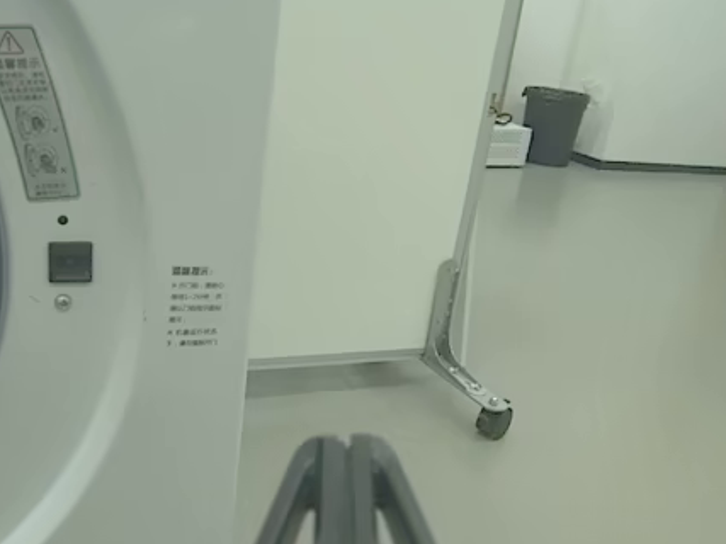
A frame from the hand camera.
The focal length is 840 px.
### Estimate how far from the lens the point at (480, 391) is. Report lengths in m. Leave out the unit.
1.284

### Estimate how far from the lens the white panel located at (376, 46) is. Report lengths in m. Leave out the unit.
1.151

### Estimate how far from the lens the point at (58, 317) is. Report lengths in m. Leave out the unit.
0.418

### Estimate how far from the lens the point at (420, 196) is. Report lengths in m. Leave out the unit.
1.279

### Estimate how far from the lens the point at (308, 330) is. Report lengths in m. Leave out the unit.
1.257

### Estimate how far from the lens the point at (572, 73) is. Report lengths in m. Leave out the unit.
3.768

